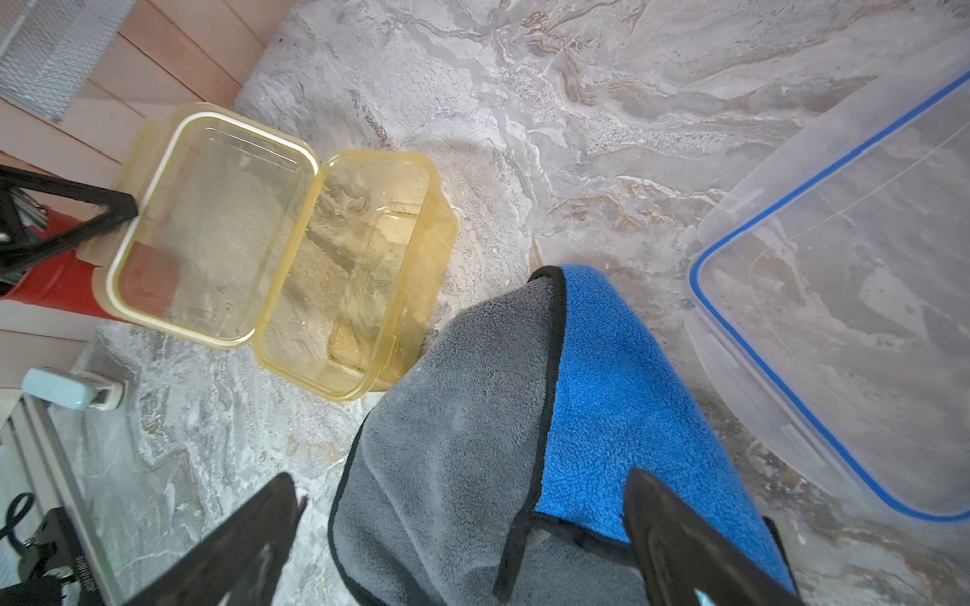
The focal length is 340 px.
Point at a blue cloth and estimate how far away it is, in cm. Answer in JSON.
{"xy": [628, 417], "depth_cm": 16.6}
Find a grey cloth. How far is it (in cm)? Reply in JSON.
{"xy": [432, 491], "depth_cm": 20.6}
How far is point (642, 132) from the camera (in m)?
0.255
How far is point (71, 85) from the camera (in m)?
0.345
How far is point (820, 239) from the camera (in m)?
0.196
